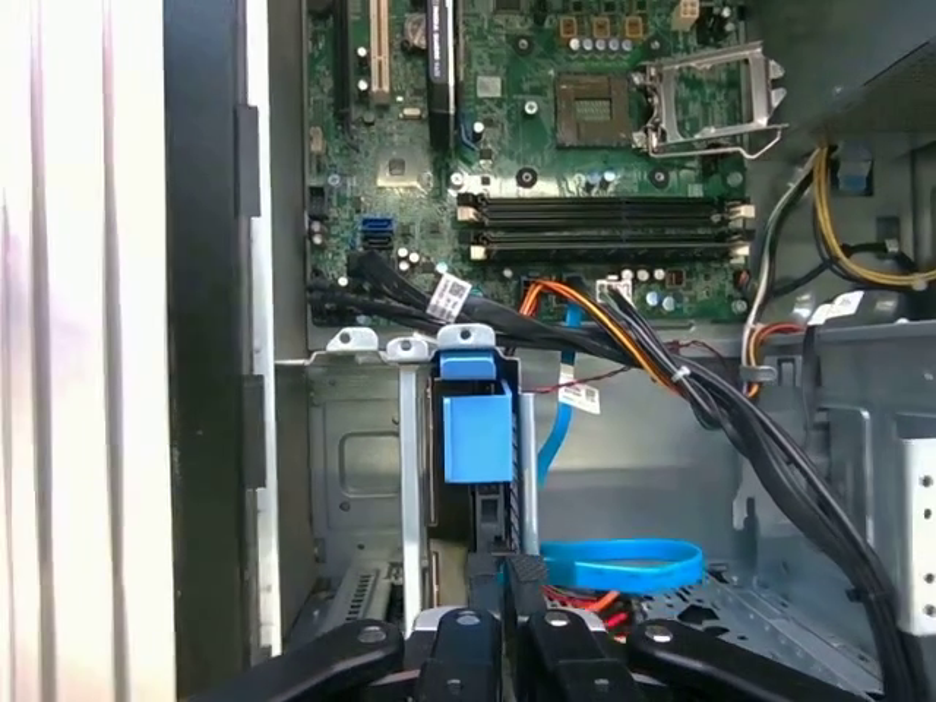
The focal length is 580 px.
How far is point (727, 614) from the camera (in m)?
0.288
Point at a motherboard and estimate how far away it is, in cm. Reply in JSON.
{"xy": [483, 154], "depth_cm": 31.8}
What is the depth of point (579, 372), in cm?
27.8
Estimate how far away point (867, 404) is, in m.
0.236
